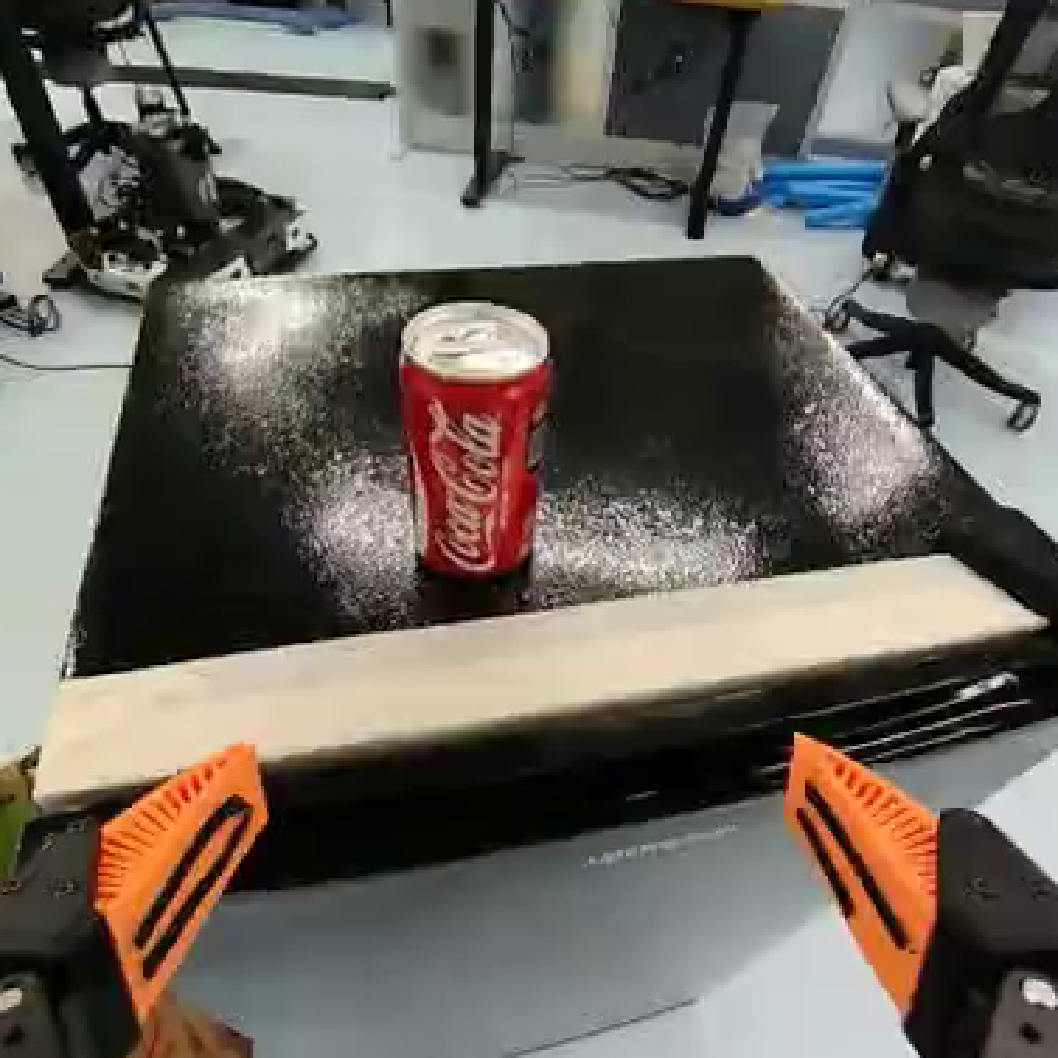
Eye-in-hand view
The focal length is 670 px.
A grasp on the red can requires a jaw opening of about 0.054 m.
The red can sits 0.235 m from the camera.
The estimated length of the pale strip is 0.418 m.
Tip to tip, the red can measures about 0.112 m.
